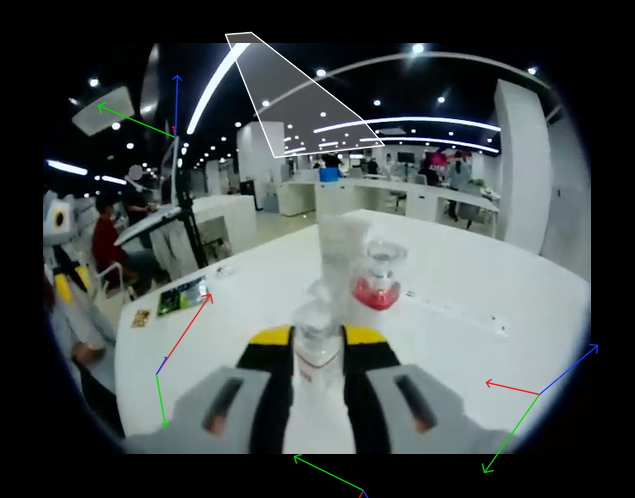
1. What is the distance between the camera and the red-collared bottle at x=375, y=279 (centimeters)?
~14 centimeters.
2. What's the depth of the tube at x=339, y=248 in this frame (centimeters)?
~17 centimeters.
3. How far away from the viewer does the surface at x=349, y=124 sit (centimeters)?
~437 centimeters.
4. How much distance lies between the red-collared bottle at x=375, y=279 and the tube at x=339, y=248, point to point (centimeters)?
~5 centimeters.
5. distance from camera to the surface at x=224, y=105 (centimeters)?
~251 centimeters.
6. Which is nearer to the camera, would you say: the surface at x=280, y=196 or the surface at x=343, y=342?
The surface at x=343, y=342.
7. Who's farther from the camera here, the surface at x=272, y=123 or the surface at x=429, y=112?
The surface at x=272, y=123.
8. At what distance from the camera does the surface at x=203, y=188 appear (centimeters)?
~443 centimeters.
